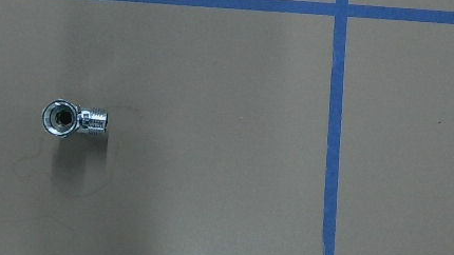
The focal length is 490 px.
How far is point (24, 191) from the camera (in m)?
0.381
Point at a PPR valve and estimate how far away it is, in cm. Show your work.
Location: (64, 117)
Edges: (42, 118), (107, 118)
Apparent size = 107 - 42 = 65 px
True size ≈ 4.6 cm
Distance from the camera = focal length * true size / apparent size = 490 * 4.6 / 65 = 34.7 cm
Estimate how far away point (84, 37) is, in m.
0.389
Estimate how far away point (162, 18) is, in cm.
39.0
